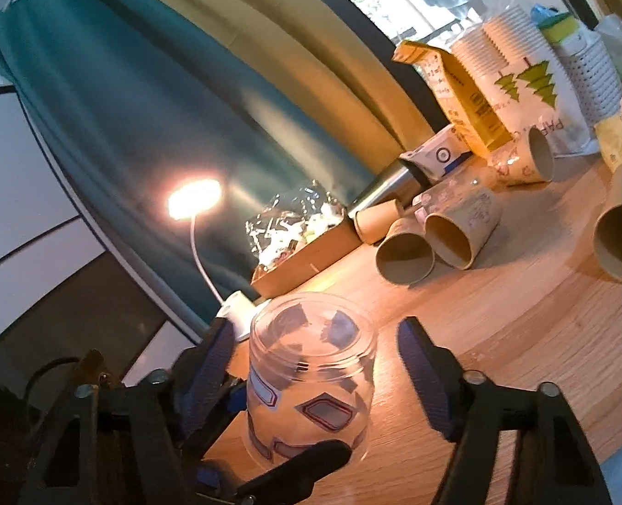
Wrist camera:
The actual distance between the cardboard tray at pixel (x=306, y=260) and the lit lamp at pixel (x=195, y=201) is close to 256 millimetres.
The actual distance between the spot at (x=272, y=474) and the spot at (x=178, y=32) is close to 688 millimetres.
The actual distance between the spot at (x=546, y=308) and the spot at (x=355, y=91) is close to 492 millimetres.
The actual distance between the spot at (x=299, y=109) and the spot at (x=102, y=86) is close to 541 millimetres.
